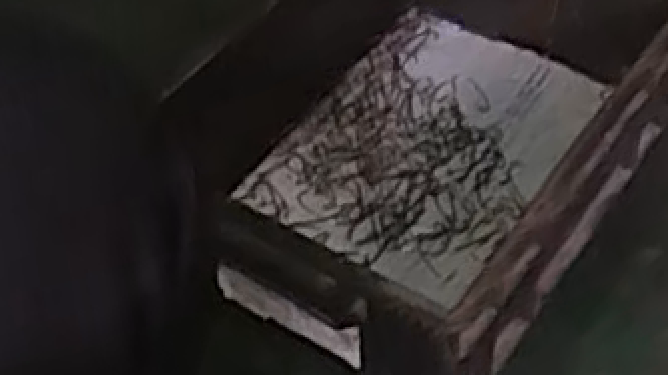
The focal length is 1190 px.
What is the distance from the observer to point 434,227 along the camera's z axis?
30.90 inches

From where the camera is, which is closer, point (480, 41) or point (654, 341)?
point (654, 341)

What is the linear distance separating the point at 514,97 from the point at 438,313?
29.5 centimetres

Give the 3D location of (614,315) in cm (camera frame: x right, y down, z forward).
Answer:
(17.7, 8.1, 74.3)

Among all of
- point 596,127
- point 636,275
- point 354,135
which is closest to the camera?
point 596,127

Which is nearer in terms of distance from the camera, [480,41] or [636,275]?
[636,275]

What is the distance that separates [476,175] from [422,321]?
0.218m

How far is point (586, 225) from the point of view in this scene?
2.517ft

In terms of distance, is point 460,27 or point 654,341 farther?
point 460,27

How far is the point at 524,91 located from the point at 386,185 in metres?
0.135

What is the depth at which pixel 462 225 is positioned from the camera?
0.786 meters

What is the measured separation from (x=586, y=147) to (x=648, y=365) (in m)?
0.151

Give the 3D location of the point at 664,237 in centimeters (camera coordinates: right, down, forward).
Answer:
(22.0, 3.4, 77.6)

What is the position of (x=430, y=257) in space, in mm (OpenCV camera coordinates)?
(63, 46, 774)

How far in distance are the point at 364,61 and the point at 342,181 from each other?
4.57 inches

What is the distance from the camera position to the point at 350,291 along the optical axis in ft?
2.049

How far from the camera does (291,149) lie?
0.826 m

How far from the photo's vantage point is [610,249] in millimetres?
767

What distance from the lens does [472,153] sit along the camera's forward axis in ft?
2.728

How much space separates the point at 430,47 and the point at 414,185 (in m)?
0.137

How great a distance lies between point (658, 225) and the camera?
2.559 ft

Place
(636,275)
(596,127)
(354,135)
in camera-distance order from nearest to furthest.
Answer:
(596,127), (636,275), (354,135)

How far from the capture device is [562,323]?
0.733 metres
